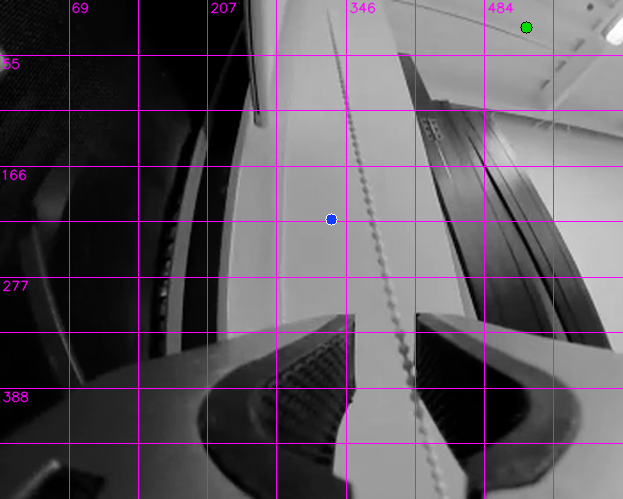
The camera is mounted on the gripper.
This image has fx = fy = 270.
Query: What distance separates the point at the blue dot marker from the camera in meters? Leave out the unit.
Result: 0.294
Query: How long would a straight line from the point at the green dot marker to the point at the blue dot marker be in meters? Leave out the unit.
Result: 2.029
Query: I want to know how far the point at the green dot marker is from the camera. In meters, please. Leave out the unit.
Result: 0.960
